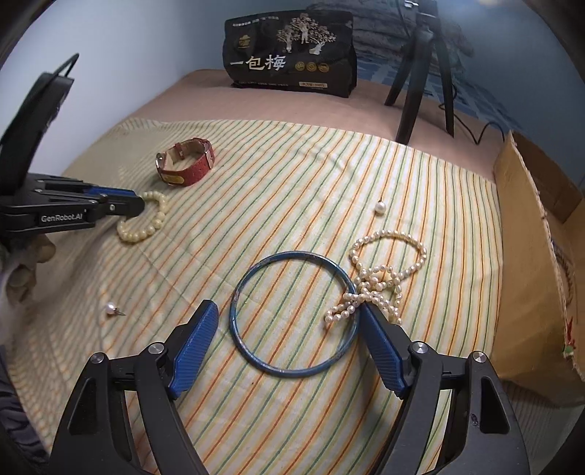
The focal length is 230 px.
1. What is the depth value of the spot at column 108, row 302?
4.8 inches
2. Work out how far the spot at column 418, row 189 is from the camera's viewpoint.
6.4 inches
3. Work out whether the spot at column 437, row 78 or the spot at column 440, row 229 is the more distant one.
the spot at column 437, row 78
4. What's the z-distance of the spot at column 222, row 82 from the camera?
15.2 inches
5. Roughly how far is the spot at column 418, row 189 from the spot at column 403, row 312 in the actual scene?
4.3 inches
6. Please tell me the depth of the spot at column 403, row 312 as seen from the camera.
4.3 inches
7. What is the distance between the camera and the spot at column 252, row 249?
5.5 inches
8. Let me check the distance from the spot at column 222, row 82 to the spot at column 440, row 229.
19.5 inches
